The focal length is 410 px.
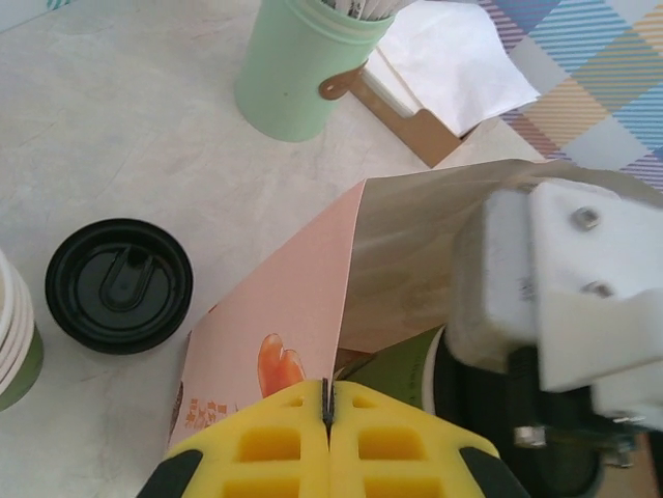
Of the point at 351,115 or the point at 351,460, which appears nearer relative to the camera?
the point at 351,460

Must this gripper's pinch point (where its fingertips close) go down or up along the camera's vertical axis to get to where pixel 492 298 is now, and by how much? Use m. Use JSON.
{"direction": "up", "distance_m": 0.025}

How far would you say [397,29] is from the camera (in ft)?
1.695

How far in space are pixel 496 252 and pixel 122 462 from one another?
29.3 centimetres

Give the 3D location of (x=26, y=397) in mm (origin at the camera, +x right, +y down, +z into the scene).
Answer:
(-199, 98, 267)

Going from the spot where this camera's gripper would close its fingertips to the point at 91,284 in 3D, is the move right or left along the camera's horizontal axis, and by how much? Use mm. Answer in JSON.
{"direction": "left", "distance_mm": 161}

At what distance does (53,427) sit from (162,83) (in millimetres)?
309

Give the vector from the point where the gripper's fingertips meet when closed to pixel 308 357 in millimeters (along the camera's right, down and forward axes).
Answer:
(-6, -6, 18)

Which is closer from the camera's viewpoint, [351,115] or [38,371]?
[38,371]

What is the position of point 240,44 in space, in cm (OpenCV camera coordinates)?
(-9.5, -23.2, 45.5)

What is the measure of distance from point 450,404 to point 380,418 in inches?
3.43

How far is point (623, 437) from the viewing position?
8.8 cm

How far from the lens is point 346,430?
0.069 m

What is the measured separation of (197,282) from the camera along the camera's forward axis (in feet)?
1.118

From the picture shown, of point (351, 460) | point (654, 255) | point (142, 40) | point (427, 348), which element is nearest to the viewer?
point (351, 460)

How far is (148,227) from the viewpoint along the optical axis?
0.288m

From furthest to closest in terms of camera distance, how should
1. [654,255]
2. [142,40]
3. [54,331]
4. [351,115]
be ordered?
[351,115] > [142,40] > [54,331] > [654,255]

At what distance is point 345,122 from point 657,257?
419 mm

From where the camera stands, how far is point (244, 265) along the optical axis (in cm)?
36.3

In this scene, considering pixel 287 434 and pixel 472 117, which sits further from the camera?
pixel 472 117

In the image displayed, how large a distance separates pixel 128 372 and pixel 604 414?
0.300 metres

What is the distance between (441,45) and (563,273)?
1.764 feet

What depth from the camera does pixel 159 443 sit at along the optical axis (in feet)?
0.945

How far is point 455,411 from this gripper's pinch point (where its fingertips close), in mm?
75

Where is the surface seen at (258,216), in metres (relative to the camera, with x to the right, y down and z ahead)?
(-0.064, -0.032, 0.386)

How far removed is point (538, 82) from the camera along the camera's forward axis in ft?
2.047

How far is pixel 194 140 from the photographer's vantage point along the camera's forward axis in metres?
0.388
